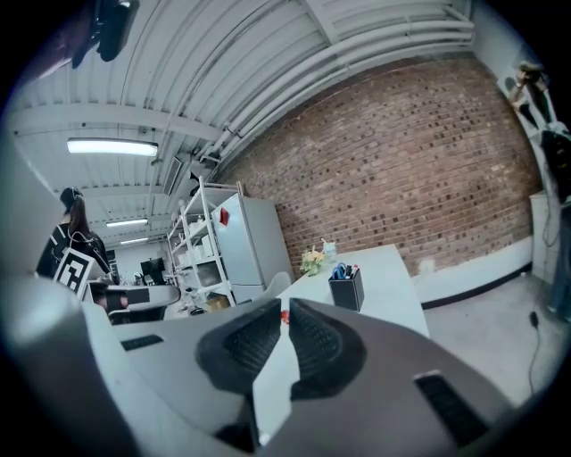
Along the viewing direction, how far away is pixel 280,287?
91.6 cm
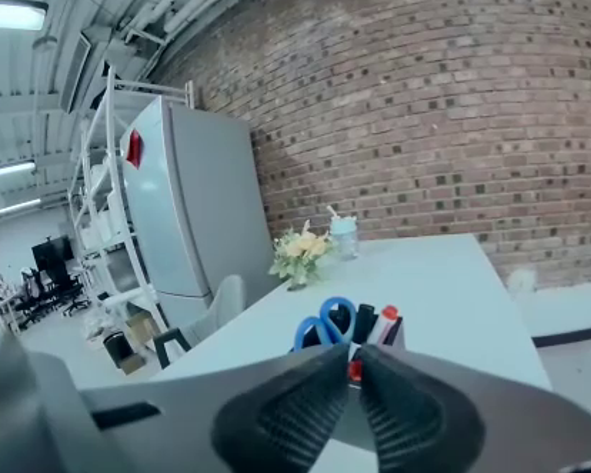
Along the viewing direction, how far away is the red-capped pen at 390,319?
18.0 cm
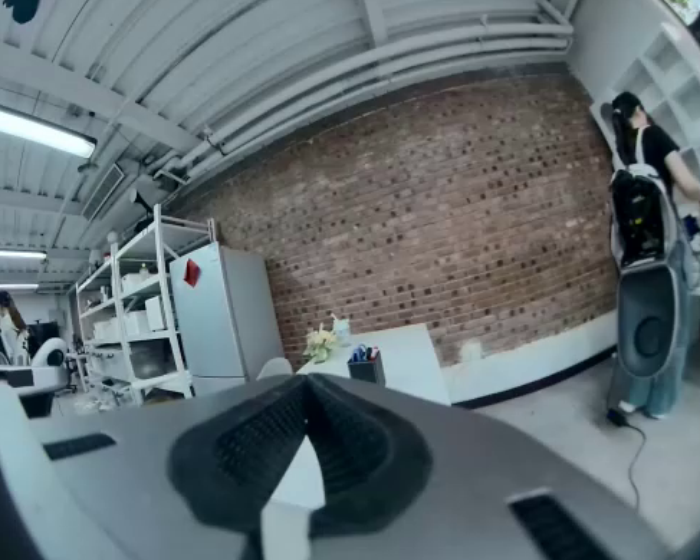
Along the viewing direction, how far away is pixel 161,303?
128.4 cm
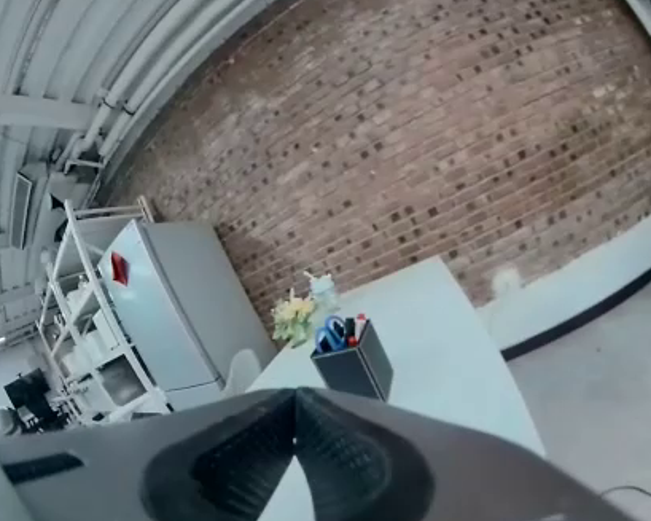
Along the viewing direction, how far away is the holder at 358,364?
34.0 cm
